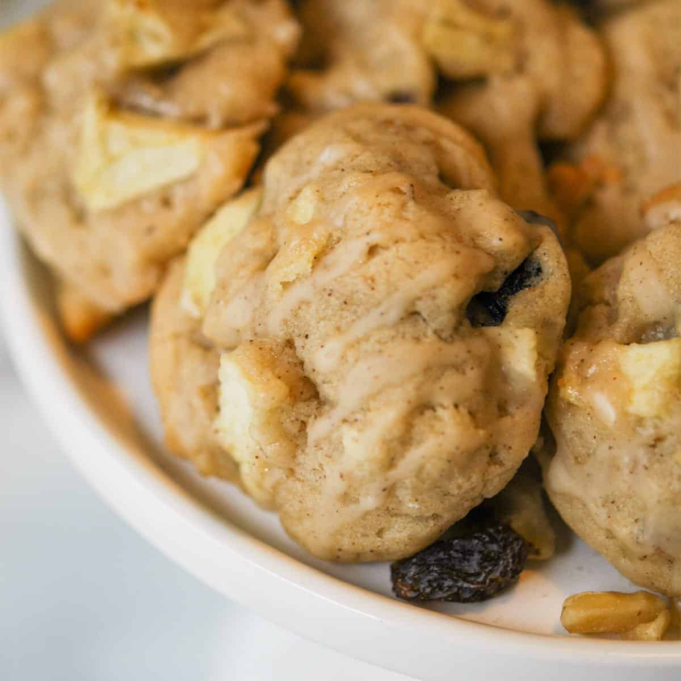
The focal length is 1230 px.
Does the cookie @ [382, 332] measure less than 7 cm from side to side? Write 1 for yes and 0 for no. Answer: 1
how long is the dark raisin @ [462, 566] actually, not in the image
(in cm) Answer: 1.6 cm
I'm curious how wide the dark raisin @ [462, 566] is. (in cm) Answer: 0.8 cm
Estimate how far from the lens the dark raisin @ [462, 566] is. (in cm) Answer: 14.4 cm
